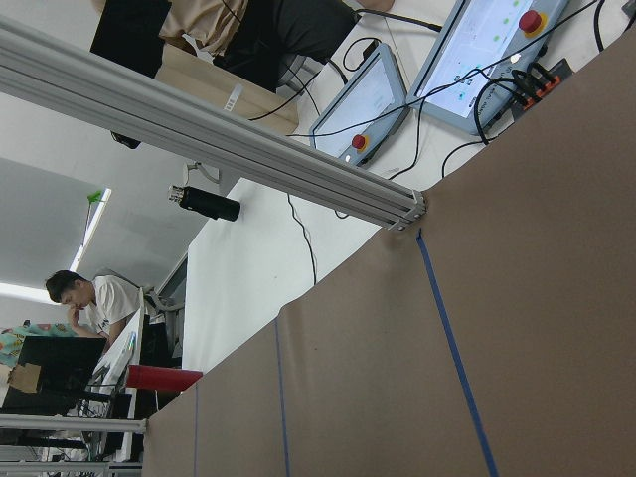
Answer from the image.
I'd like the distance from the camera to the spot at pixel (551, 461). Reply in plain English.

Looking through the camera, the spot at pixel (551, 461) is about 17.2in away.

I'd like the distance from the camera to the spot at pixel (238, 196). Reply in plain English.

Looking through the camera, the spot at pixel (238, 196) is about 61.1in away.

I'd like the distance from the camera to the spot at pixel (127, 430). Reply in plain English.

Looking through the camera, the spot at pixel (127, 430) is about 54.5in away.

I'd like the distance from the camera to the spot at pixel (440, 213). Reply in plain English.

Looking through the camera, the spot at pixel (440, 213) is about 24.8in away.

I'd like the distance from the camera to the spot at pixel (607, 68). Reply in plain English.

Looking through the camera, the spot at pixel (607, 68) is about 19.1in away.

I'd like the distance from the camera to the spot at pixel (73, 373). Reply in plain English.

Looking through the camera, the spot at pixel (73, 373) is about 82.5in away.

